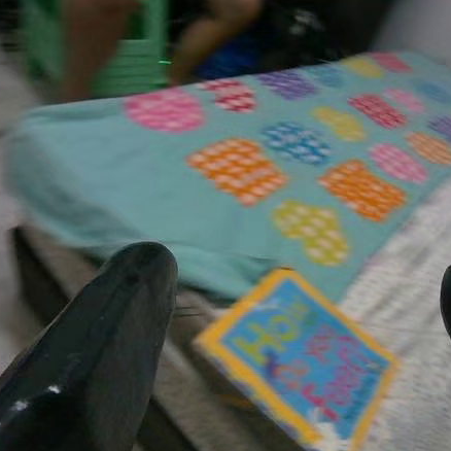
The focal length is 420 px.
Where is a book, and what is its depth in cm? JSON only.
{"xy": [302, 359], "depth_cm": 44.0}
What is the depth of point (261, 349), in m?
0.428
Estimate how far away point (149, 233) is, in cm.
49.2
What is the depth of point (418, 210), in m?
0.746
